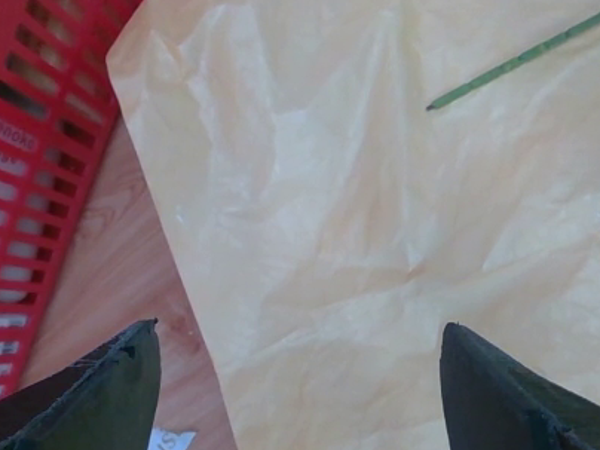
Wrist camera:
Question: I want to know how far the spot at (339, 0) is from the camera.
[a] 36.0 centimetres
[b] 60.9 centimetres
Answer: [a] 36.0 centimetres

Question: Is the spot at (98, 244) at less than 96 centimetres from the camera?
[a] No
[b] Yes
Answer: [b] Yes

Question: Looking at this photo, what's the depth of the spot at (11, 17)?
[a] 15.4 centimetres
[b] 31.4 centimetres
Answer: [b] 31.4 centimetres

